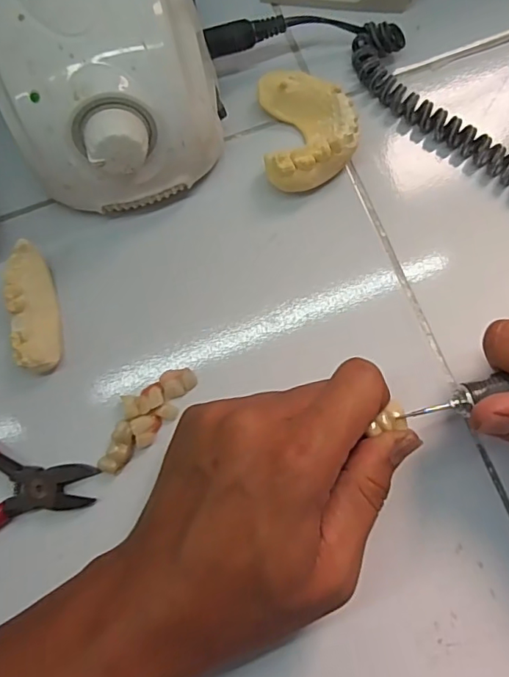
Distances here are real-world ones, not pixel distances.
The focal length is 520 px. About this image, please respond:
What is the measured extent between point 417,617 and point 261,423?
0.430 feet

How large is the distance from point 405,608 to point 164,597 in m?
0.121

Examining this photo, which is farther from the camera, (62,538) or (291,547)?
(62,538)

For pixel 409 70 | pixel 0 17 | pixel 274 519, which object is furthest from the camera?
pixel 409 70

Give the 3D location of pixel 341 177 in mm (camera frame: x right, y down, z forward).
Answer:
(50, -93, 289)

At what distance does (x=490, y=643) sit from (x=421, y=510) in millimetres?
64

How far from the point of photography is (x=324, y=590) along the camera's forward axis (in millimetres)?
209

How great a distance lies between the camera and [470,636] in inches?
10.09

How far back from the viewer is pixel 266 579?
0.661ft

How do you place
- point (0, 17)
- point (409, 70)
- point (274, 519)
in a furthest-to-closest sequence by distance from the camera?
point (409, 70)
point (0, 17)
point (274, 519)

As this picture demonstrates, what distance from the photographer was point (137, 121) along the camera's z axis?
0.233 meters

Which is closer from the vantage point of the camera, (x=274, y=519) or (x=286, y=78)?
(x=274, y=519)

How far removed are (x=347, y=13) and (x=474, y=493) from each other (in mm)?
285

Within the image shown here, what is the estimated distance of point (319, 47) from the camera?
0.298 metres

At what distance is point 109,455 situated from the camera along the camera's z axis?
268mm

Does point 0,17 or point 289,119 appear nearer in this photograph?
point 0,17

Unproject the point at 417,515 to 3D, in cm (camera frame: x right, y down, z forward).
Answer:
(8.1, 8.6, 26.3)

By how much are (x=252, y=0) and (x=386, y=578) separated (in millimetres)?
336

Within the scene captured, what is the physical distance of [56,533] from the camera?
27.6 centimetres

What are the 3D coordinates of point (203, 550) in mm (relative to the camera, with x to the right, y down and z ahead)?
(-18, 78, 207)

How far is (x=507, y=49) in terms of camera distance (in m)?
0.292

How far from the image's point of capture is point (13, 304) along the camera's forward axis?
0.900 feet

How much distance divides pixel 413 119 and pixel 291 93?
73 mm
